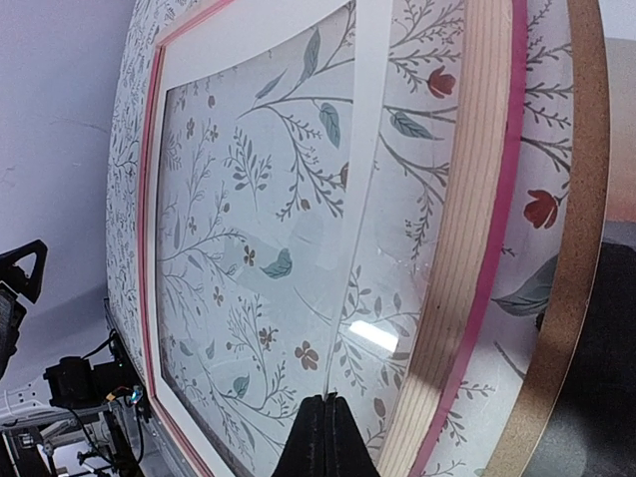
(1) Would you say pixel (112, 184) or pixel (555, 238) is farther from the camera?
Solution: Pixel (112, 184).
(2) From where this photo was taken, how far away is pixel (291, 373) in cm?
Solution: ~17.8 cm.
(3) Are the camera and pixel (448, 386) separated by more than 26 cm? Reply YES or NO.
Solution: NO.
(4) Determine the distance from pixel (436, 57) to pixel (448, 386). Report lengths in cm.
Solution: ~11.9 cm.
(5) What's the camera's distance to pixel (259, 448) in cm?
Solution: ~21.4 cm.
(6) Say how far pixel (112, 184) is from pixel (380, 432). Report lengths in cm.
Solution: ~56.0 cm.
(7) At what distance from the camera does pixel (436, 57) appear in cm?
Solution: ~10.6 cm.
